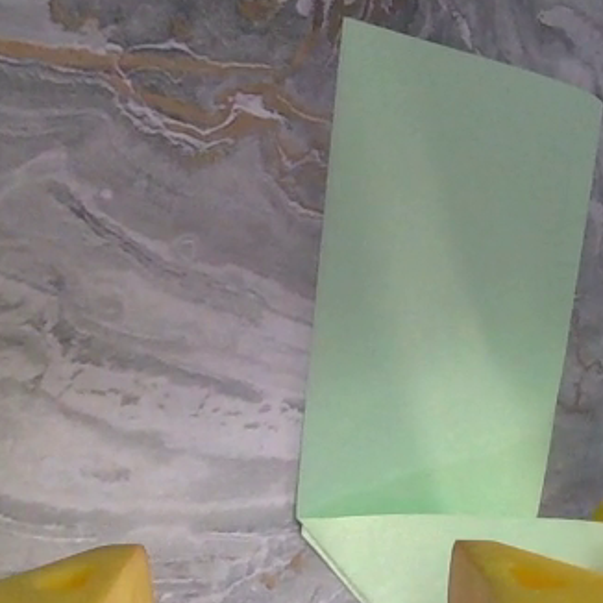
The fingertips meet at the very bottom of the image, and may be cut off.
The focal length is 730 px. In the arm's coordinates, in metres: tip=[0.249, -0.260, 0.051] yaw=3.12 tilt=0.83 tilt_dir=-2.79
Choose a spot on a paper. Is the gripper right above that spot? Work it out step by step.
Paper: pixel (459, 174)
Where the gripper would land: (132, 496)
Offset right in the image ≈ 0.091 m
Offset up in the image ≈ 0.052 m
Image right, in the arm's axes = (cos(yaw), sin(yaw)) = (cos(3.12), sin(3.12)) = (-1.000, 0.022)
Image up, in the arm's axes = (-sin(yaw), cos(yaw)) = (-0.022, -1.000)
Move = offset right × image right + offset up × image up = 0.091 × (-1.000, 0.022) + 0.052 × (-0.022, -1.000) = (-0.092, -0.050) m
Target = tip + move = (0.249, -0.260) + (-0.092, -0.050) = (0.157, -0.310) m
Distance to move = √((-0.092)² + (-0.050)²) = 0.105 m
Lined up (within 0.02 m)? 0.105 ≥ 0.02, so no
